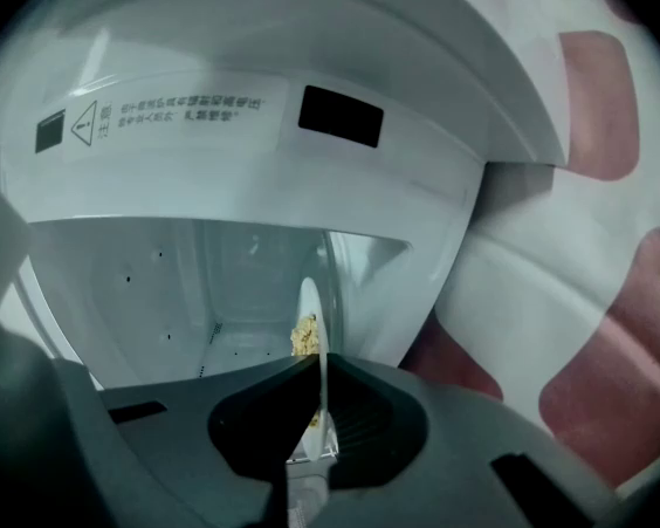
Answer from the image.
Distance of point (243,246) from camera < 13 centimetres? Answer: No.
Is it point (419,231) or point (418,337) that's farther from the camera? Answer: Point (418,337).
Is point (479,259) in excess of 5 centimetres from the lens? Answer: Yes.
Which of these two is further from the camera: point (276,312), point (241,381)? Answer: Point (276,312).
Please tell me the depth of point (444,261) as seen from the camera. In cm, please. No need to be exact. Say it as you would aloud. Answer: Seven centimetres.
